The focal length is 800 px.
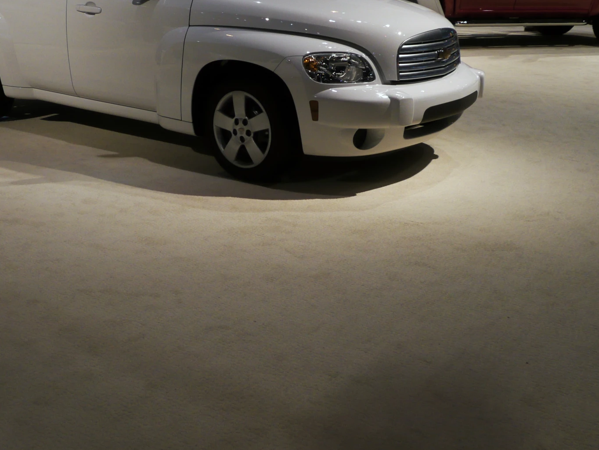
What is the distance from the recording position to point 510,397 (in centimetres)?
294

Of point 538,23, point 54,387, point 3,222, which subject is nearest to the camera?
point 54,387

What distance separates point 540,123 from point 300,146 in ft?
9.84

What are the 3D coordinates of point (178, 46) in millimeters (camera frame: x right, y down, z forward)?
(-802, -1186, 5241)

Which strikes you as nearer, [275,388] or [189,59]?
[275,388]

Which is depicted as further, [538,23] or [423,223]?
[538,23]

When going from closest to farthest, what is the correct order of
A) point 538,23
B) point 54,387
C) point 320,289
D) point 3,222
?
point 54,387
point 320,289
point 3,222
point 538,23

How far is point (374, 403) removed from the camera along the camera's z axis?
9.38 feet

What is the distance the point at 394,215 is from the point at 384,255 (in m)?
0.65

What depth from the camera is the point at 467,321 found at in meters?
3.49

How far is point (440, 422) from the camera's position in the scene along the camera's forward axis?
278 cm

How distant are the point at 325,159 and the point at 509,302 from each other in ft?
7.84

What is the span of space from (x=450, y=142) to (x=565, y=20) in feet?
20.7

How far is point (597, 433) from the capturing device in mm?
2742

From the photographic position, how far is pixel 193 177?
17.6 ft

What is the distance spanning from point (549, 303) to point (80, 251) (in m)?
2.28

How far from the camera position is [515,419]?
2.80 metres

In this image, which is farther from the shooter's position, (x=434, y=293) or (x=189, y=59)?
(x=189, y=59)

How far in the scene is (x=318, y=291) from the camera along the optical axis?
3.71 metres

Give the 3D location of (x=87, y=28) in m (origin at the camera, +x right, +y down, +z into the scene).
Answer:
(-1.55, -1.43, 5.70)

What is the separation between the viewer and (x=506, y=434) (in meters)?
2.72

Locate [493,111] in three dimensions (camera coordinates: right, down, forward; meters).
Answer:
(1.82, -1.07, 7.67)

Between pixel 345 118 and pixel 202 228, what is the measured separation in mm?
1094
